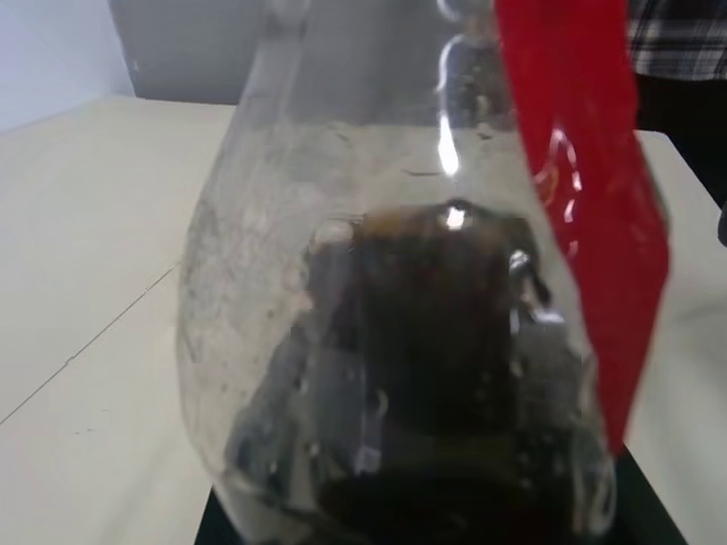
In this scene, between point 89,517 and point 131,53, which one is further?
point 131,53

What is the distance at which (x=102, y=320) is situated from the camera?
0.31 meters

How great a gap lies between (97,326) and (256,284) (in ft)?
0.57

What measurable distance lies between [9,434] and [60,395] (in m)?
0.03

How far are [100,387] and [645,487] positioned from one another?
10.96 inches

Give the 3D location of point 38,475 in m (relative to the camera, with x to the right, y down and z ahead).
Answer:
(-0.161, 0.099, 0.218)

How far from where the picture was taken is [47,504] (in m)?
0.21

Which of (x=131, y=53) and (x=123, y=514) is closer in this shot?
(x=123, y=514)

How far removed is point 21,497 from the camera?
209mm

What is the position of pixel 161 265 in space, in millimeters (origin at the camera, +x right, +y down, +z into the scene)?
(-165, -8, 363)

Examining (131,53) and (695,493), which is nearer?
(695,493)

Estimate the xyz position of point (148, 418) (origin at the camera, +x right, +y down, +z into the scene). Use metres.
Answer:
(-0.118, 0.078, 0.243)

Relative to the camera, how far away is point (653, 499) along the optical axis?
0.227ft

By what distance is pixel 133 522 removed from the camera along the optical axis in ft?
0.65

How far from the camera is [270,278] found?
0.20 meters

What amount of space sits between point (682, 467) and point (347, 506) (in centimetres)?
21.9

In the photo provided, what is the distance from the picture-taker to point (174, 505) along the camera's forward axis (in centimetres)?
20.3

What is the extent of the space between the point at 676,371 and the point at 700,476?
0.07 metres

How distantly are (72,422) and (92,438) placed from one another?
0.065ft

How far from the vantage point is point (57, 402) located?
0.830 feet

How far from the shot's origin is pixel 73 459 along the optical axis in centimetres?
22.4
